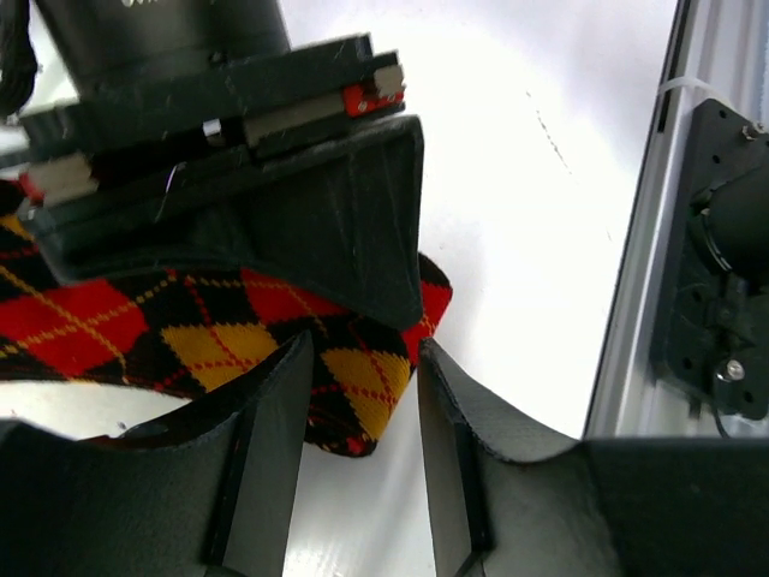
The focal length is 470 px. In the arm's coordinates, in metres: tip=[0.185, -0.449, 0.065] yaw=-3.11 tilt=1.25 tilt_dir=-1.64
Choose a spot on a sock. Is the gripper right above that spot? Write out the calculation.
Sock: at (177, 333)
Spot straight below the gripper: (347, 362)
Gap right in the picture ≈ -0.062 m
Gap up in the picture ≈ 0.009 m
Picture right, in the arm's axes = (cos(yaw), sin(yaw)) = (cos(-3.11), sin(-3.11)) = (-1.000, -0.032)
Picture up, in the arm's axes = (-sin(yaw), cos(yaw)) = (0.032, -1.000)
Move = gap right · picture right + gap up · picture up = -0.062 · (-1.000, -0.032) + 0.009 · (0.032, -1.000) = (0.062, -0.007) m
Target = tip + move = (0.185, -0.449) + (0.062, -0.007) = (0.247, -0.456) m
Distance to move = √(0.062² + (-0.007)²) = 0.062 m
Lined up (within 0.02 m)? 0.062 ≥ 0.02, so no
